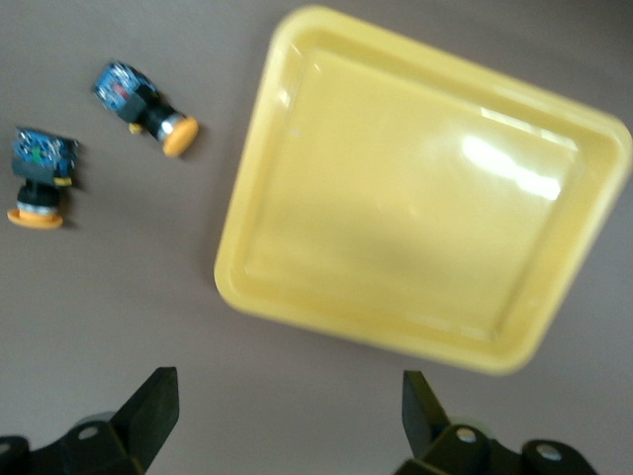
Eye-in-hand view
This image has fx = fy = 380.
Query: Alignment to the yellow tray @ column 422, row 198, two components please: lateral and vertical. I need it in centimeters.
Result: right by 11.1cm and up by 7.5cm
Query: Please estimate how far the yellow tray @ column 422, row 198 lies ahead of the gripper tips along its pointing axis. I need it in centimeters.
Result: approx. 20.9cm
